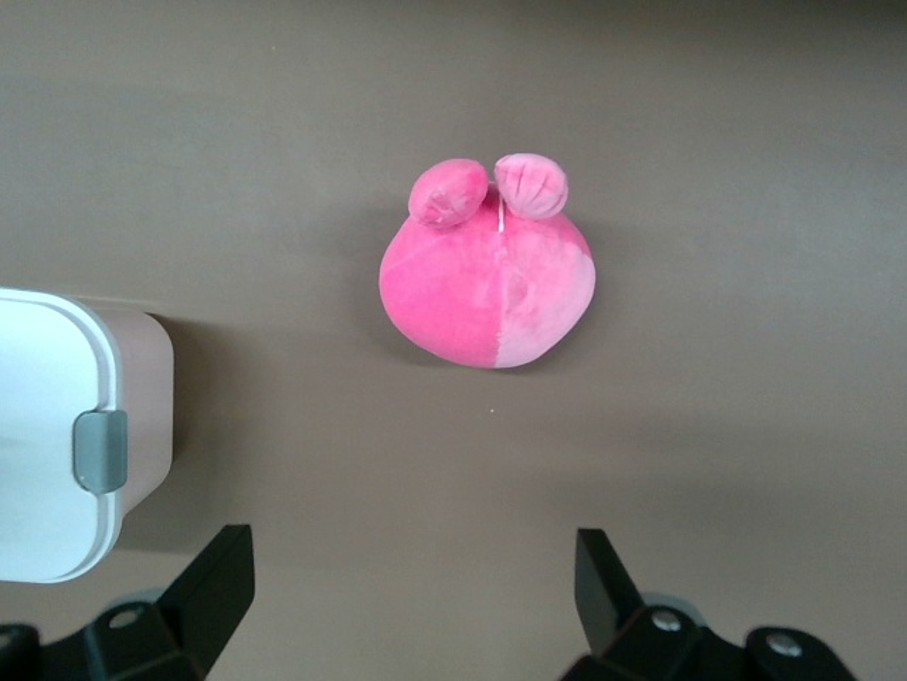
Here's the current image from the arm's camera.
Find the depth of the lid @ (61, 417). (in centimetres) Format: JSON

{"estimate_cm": 42.2}

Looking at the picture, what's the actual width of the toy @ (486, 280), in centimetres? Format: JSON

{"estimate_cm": 18.2}

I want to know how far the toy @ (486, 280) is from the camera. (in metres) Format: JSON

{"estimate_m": 0.423}

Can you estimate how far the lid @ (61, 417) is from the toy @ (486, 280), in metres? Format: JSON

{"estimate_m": 0.347}

